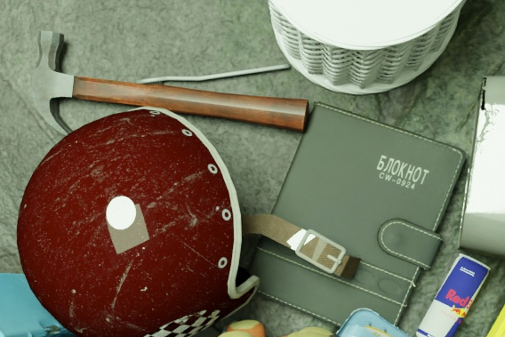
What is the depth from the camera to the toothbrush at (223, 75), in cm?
87.4
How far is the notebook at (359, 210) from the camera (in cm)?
82.7
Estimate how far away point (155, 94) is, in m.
0.849
